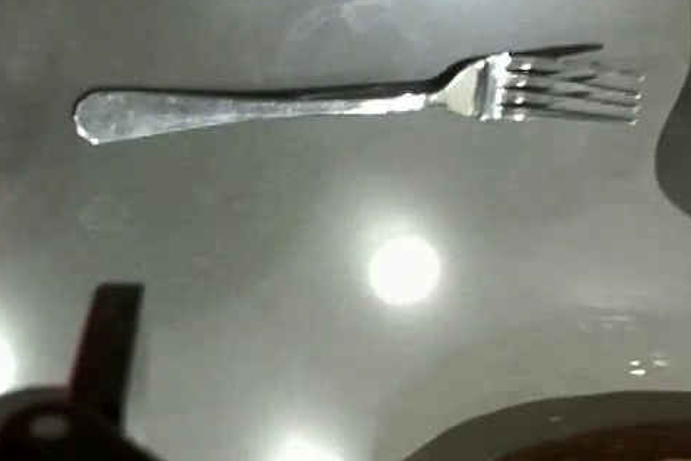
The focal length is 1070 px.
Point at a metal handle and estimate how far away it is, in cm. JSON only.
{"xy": [118, 115], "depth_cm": 39.1}
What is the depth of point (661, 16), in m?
0.403
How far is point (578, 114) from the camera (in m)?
0.417
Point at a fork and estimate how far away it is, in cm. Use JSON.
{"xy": [508, 86], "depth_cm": 40.6}
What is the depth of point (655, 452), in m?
0.513
